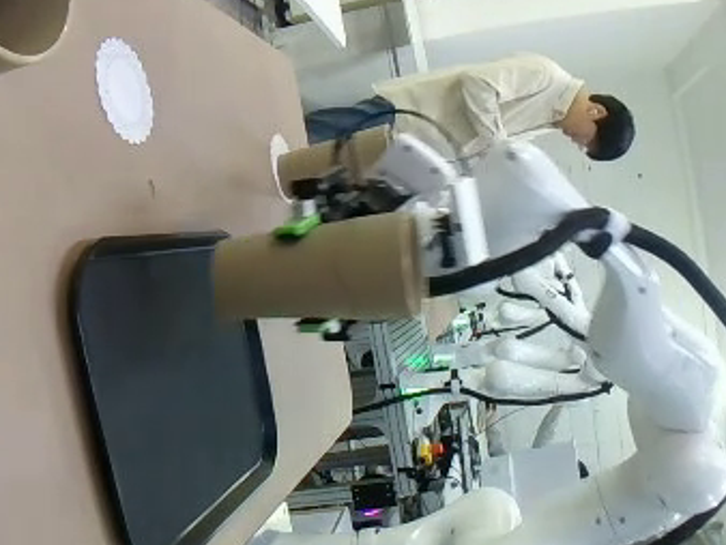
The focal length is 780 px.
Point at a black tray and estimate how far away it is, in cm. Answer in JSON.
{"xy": [175, 378], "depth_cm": 66.0}
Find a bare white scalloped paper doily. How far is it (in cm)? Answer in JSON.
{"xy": [121, 80], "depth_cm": 60.9}
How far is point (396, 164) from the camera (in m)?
0.680
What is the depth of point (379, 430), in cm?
253.5
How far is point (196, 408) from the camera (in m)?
0.696
